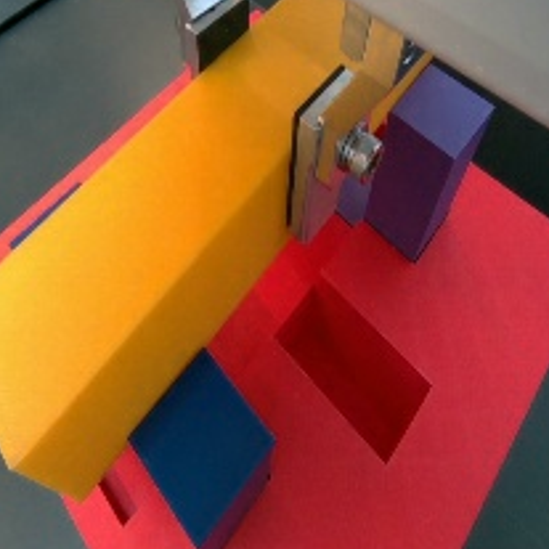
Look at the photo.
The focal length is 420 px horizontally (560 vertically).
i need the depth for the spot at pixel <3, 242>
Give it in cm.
20.7 cm
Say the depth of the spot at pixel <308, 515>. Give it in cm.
16.1 cm
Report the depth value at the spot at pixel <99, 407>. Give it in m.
0.093 m
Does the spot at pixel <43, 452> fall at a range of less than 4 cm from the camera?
no
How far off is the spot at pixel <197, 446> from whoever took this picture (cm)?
11.7 cm
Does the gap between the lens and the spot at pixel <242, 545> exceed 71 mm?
yes
